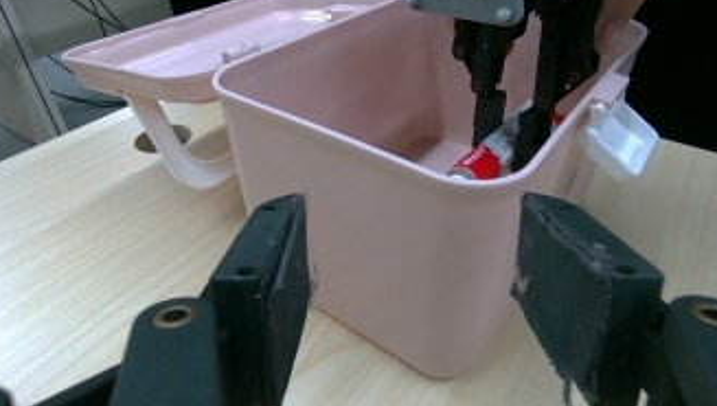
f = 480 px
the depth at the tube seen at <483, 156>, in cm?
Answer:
26 cm or so.
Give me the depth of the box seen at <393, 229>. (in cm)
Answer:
About 19 cm from the camera.
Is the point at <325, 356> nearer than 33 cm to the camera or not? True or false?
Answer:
True.
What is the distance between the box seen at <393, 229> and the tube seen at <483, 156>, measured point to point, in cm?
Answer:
Estimated: 10 cm.
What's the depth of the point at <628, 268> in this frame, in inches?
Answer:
Around 3 in.
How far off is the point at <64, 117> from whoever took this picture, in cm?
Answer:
Roughly 172 cm.
